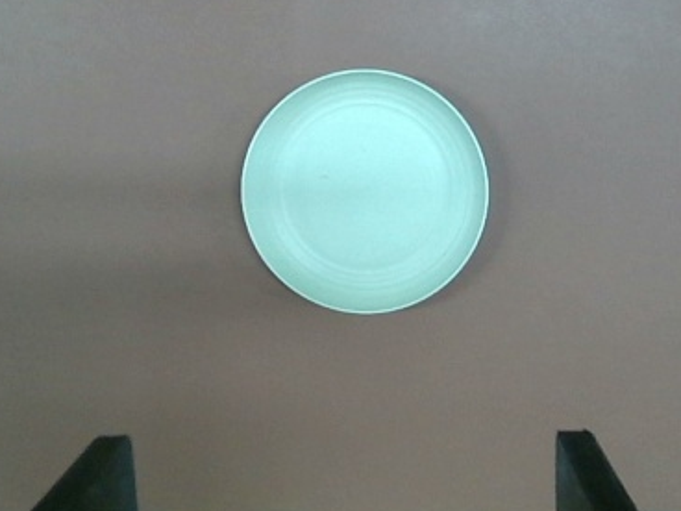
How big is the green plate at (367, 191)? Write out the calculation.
True size ≈ 22.6 cm
Edge pixels: (241, 191), (489, 191)
Size in pixels = 489 - 241 = 248 px
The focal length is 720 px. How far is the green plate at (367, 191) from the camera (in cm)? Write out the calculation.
Depth = focal length * true size / size in pixels = 720 * 22.6 / 248 = 65.6 cm
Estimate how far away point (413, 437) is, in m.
0.714
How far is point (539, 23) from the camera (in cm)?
64.1
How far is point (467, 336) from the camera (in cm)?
69.3
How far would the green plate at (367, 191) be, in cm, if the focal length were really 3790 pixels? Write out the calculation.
Depth = focal length * true size / size in pixels = 3790 * 22.6 / 248 = 345.4 cm
